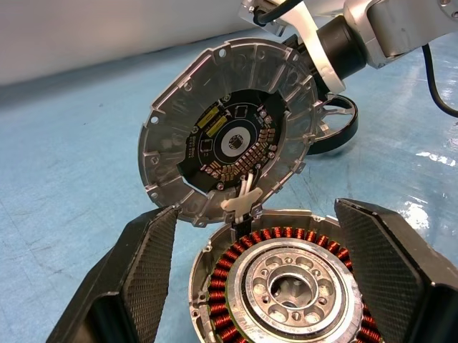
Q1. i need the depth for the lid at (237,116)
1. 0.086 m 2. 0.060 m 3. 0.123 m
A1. 3

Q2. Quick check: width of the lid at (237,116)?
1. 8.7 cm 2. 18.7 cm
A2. 1

